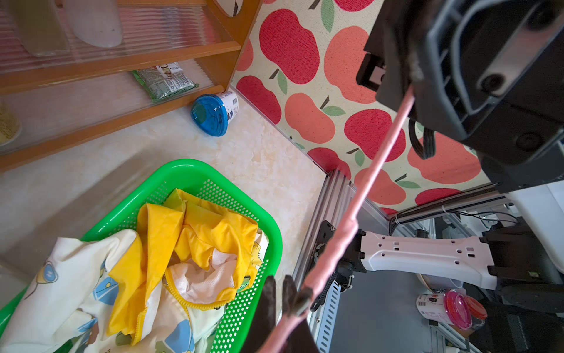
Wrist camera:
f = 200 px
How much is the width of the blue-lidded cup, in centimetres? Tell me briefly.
A gripper closing on the blue-lidded cup needs an opening of about 11.6cm.
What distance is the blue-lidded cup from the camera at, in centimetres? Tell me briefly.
The camera is separated from the blue-lidded cup by 47.9cm.
